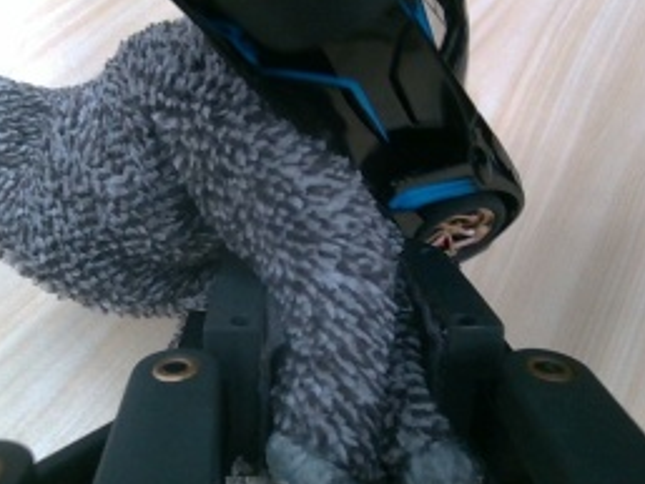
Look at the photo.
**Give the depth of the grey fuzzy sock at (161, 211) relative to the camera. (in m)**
About 0.090 m.

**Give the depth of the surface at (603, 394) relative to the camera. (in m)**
About 0.069 m.

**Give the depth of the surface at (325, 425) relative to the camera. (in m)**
About 0.074 m.

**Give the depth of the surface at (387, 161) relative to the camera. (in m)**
About 0.085 m.

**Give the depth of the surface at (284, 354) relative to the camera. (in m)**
About 0.079 m.

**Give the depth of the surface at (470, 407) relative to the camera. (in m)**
About 0.078 m.

